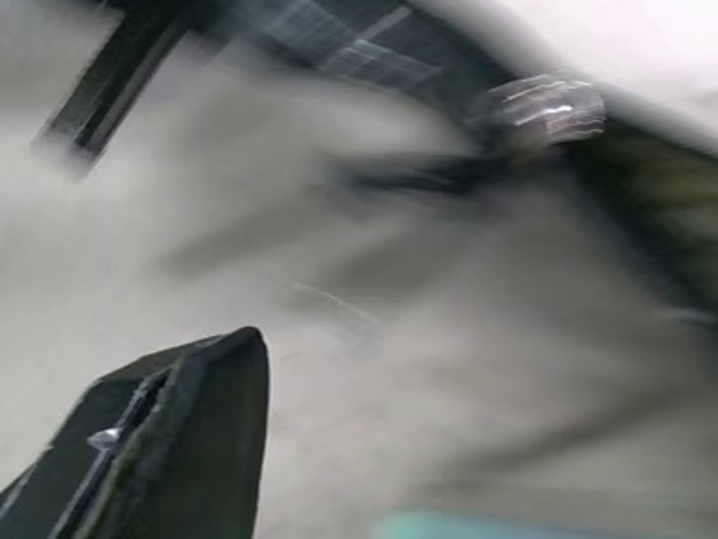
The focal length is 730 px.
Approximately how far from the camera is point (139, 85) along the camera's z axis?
0.582ft

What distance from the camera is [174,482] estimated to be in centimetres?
6.9

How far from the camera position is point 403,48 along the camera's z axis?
151 mm

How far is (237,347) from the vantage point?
89mm

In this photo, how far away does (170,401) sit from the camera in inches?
2.87

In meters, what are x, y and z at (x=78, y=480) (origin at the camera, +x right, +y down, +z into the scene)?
(-0.024, 0.018, 0.064)

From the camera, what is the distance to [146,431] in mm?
69

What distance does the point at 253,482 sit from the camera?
0.299ft

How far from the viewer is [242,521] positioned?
86 millimetres

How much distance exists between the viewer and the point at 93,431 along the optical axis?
0.227 ft

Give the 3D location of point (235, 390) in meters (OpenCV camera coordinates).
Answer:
(-0.014, 0.014, 0.087)
